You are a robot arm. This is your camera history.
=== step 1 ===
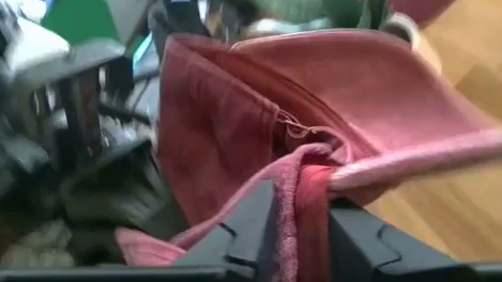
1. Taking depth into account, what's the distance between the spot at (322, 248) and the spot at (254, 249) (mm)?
30
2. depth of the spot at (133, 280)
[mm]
35
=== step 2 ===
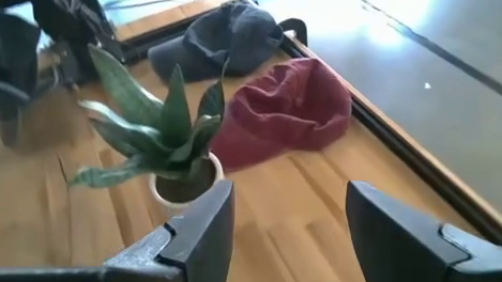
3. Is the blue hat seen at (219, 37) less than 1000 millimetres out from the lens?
yes
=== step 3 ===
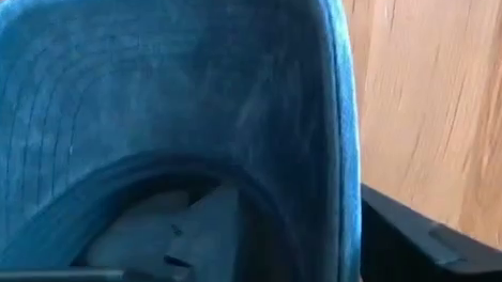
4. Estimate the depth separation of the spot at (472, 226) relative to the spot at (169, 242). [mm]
74
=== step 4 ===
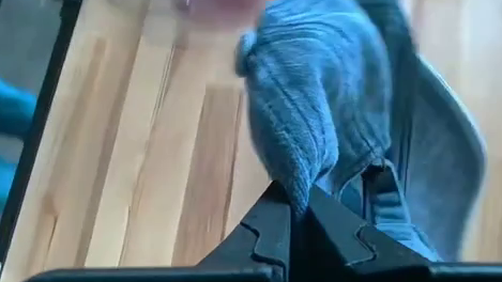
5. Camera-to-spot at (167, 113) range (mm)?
341
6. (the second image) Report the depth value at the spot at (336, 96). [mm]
553
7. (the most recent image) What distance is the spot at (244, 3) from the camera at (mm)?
346
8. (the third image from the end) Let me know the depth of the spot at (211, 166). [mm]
448
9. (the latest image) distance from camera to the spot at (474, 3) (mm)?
279
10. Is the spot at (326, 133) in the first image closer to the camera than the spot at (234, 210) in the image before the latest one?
no
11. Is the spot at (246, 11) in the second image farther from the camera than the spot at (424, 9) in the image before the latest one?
yes
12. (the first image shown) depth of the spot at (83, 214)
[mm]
216
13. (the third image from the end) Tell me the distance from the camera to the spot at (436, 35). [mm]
2141
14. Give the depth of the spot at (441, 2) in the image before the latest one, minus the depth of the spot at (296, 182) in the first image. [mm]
27
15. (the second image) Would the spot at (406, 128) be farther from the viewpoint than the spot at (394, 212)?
yes
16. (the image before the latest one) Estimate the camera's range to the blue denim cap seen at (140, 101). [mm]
139
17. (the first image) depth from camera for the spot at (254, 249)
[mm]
64
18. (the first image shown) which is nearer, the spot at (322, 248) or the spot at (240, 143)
spot at (322, 248)
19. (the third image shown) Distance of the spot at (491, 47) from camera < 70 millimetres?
no
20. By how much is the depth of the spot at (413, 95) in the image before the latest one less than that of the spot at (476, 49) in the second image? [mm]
1857
